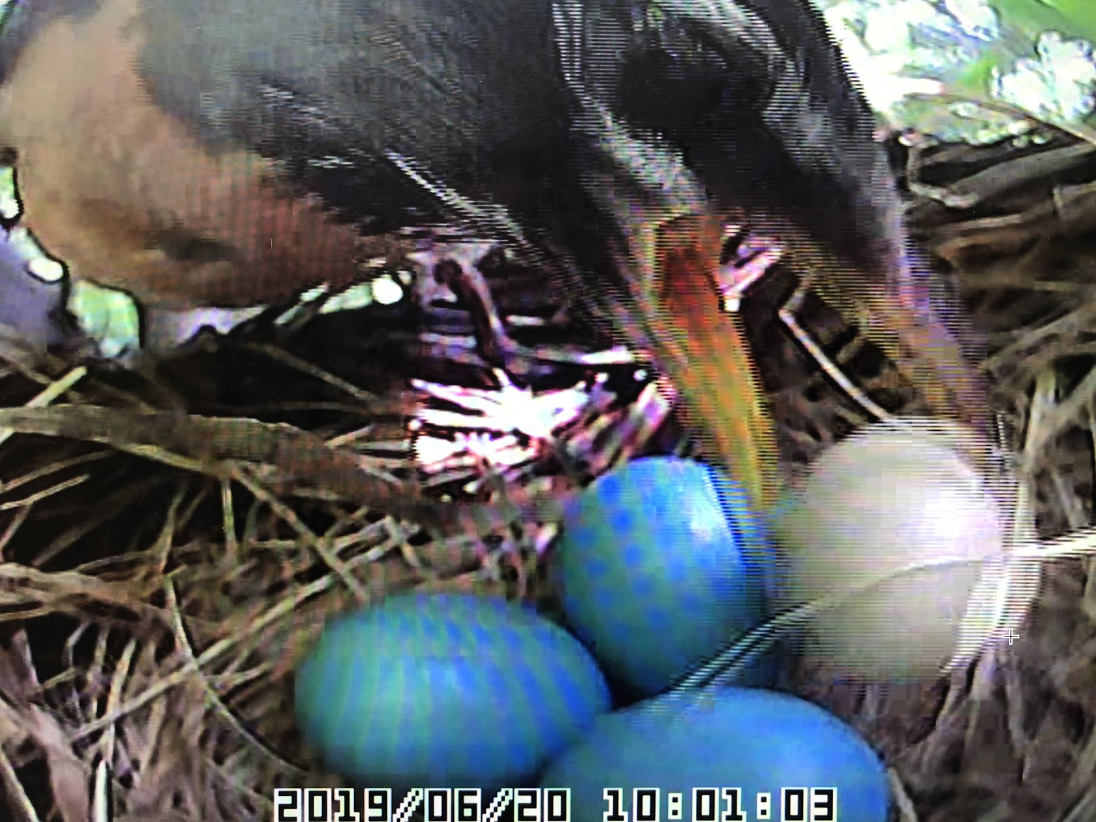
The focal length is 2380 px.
the blue egg @ (445, 693) distance to camera (cm): 20.9
depth at the pale white egg @ (897, 553) (cm): 21.2
the surface at (690, 161) range from camera (cm): 22.1
the surface at (1055, 359) distance to camera (cm): 21.8
sensor-to-surface at (315, 311) distance (cm): 22.0
the surface at (570, 465) depth (from camera) (cm): 21.7
